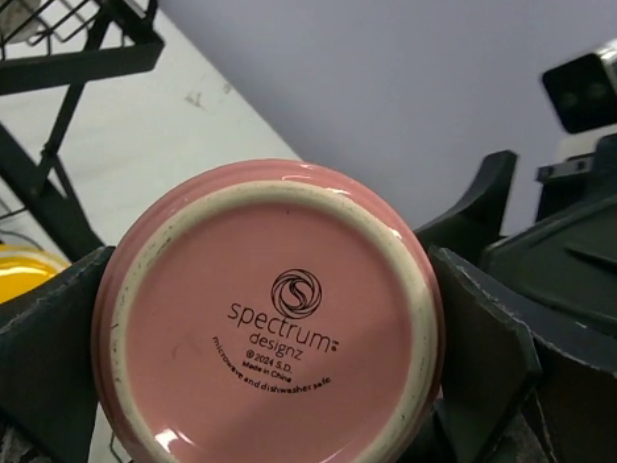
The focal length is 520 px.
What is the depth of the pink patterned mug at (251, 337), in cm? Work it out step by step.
True size ≈ 8.2 cm
Edge pixels: (92, 337), (443, 337)
Apparent size = 443 - 92 = 351 px
Distance = focal length × true size / apparent size = 520 × 8.2 / 351 = 12.1 cm
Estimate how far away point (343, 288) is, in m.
0.12
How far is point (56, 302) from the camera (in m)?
0.10
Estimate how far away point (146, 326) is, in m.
0.12
